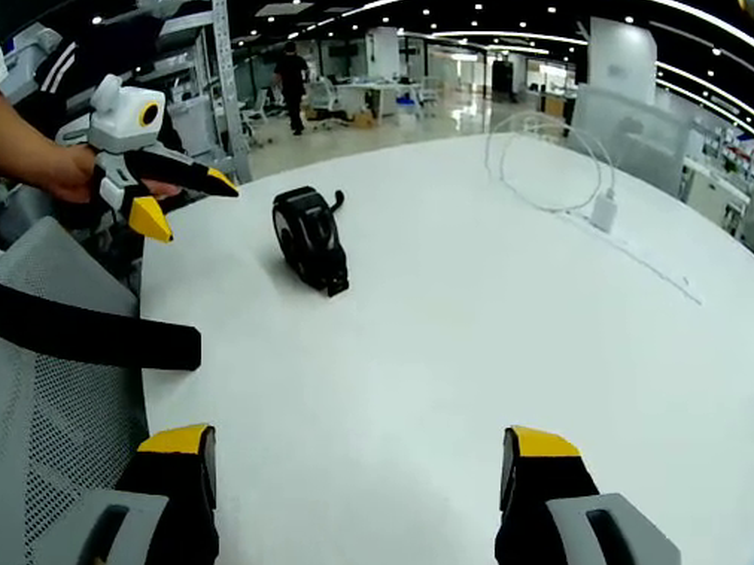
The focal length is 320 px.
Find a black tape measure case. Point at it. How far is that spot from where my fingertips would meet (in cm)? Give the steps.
Where the fingertips would meet: at (371, 417), depth ≈ 12.5 cm
Black tape measure case: at (304, 225), depth ≈ 28.3 cm
Forward = object depth − fingertip depth = 28.3 − 12.5 = 15.8 cm
Right of the fingertips ≈ -5.6 cm
Down from the fingertips ≈ -10.5 cm
Straight-line distance = √(forward² + right² + down²) = √(15.8² + (-5.6)² + (-10.5)²) = 19.8 cm
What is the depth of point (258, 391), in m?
0.214
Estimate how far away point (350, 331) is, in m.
0.259
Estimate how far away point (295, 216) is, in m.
0.285
